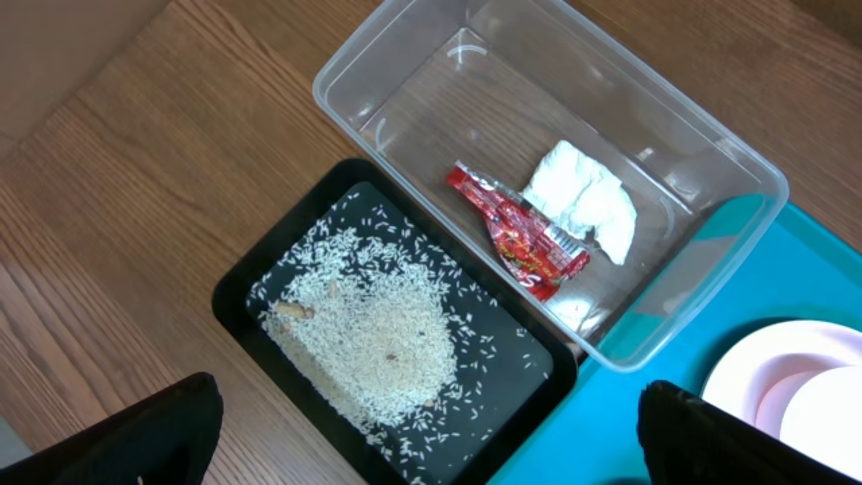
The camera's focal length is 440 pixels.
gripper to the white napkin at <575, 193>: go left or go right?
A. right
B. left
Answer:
A.
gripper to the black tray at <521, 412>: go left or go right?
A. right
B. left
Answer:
A.
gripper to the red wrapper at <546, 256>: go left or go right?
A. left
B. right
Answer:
B.
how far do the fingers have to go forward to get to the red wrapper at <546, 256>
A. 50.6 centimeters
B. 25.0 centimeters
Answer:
B.
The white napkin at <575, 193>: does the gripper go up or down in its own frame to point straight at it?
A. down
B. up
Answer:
A.
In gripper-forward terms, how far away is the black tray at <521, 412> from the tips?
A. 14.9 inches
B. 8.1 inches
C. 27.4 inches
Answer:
B.
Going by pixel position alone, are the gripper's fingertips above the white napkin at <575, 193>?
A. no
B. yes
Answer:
A.
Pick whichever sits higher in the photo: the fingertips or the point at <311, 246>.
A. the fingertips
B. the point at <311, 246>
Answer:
B.
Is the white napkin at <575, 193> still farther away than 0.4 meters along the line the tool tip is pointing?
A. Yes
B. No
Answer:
B.
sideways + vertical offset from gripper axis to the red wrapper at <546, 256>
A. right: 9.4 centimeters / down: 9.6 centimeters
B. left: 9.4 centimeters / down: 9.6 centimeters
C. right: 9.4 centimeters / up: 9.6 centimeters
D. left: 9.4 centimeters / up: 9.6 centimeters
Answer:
A.
